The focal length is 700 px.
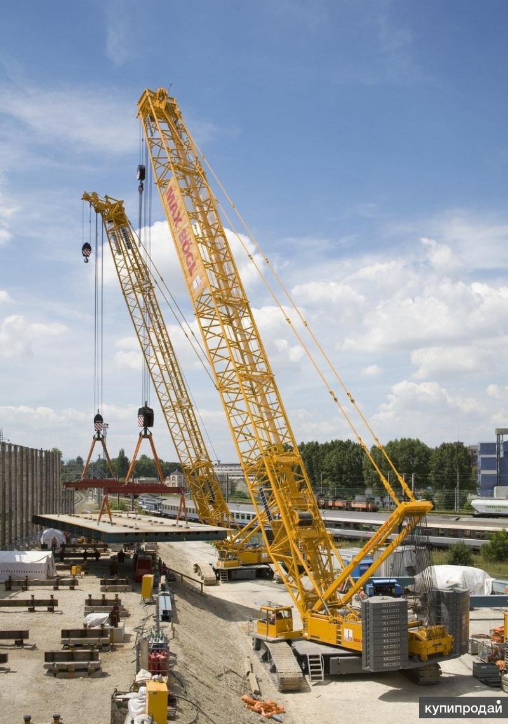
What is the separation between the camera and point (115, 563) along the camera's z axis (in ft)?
145

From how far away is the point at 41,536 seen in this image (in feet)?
186

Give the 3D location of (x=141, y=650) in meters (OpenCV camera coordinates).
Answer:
(-3.62, 9.30, 22.62)

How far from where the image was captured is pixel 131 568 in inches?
1815

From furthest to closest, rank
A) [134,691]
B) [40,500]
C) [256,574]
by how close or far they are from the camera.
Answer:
[40,500]
[256,574]
[134,691]

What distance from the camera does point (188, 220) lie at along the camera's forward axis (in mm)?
40969

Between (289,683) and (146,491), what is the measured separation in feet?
62.6

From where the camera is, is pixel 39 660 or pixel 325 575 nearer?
pixel 39 660

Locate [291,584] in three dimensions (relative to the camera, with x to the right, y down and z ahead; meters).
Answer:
(1.91, 11.42, 35.94)

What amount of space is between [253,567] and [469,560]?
58.1ft

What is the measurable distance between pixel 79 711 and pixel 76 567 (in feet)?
78.2

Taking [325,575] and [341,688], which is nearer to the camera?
[341,688]

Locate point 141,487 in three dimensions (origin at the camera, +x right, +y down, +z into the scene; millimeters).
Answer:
(-7022, 7813, 43625)

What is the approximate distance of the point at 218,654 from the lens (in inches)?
1163

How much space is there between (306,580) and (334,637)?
1927 cm

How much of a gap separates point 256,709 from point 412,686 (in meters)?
7.32

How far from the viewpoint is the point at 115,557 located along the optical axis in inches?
1939

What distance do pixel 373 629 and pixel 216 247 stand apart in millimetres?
23253

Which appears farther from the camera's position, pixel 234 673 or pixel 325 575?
pixel 325 575

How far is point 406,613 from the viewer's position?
86.6ft

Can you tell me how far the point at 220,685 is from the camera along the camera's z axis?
2492 cm

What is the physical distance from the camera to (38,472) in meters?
64.8

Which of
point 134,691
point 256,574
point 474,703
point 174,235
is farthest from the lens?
point 256,574
